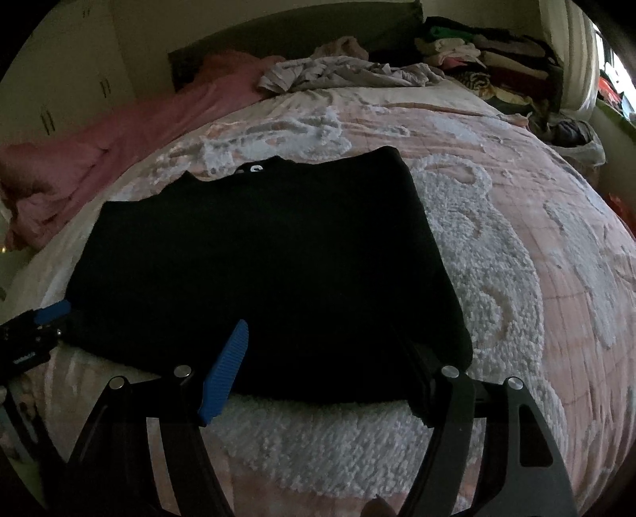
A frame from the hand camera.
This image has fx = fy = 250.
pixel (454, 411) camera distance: 5.3 cm
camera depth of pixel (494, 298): 12.6 cm
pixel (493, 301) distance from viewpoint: 12.5 cm
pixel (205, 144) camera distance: 41.3 cm
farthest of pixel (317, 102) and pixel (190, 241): Pixel (317, 102)
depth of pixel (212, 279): 15.4 cm
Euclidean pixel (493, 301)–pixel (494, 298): 0.3 cm
